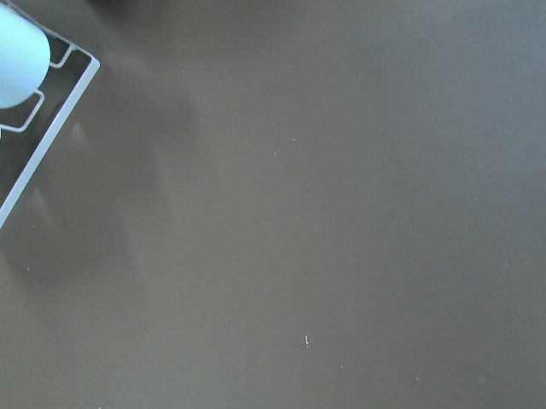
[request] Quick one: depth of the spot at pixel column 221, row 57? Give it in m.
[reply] approximately 0.387 metres
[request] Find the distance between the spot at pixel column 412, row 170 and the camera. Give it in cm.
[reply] approximately 37.8 centimetres
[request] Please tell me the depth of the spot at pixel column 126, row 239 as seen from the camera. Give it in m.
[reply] approximately 0.383 metres
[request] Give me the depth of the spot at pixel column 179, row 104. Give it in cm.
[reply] approximately 38.6 centimetres
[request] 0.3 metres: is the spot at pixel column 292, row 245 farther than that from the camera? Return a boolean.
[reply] true
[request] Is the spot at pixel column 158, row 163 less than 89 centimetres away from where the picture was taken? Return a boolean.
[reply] true
